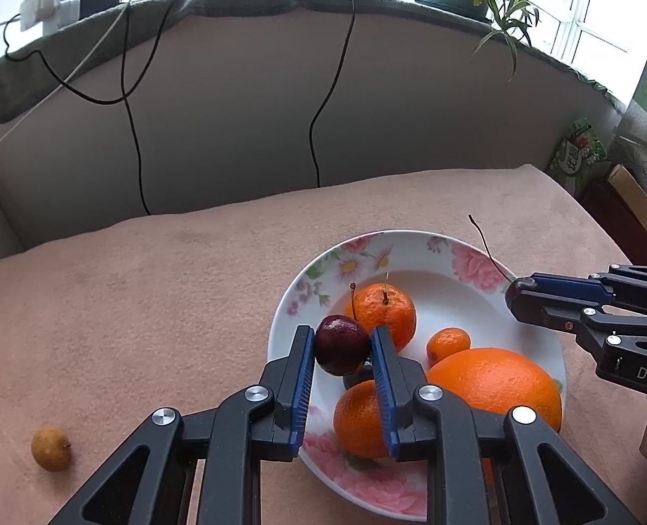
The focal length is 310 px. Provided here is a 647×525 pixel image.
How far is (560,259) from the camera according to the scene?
0.251 meters

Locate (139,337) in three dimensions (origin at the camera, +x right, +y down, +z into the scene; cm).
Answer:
(-12.1, 4.9, 17.3)

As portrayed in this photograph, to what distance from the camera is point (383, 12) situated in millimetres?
288

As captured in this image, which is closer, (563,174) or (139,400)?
(139,400)

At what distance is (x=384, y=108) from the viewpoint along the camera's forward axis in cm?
38.9

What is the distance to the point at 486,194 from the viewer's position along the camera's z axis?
313 millimetres

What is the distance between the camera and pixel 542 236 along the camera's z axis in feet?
0.895

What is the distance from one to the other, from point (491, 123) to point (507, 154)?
122 mm

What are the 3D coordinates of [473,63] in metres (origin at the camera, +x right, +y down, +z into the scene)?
(0.235, -0.318, 0.376)

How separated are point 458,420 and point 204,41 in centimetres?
37.3

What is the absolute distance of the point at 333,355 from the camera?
11.0cm

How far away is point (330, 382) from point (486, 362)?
0.081 m

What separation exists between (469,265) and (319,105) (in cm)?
27.6

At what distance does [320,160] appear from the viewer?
0.416m

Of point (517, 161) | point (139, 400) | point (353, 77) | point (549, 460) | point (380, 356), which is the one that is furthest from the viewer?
point (517, 161)

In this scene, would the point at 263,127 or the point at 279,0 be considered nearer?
the point at 279,0

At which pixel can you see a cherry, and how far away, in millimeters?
[341,345], 110 millimeters

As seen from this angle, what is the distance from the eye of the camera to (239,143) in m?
0.356
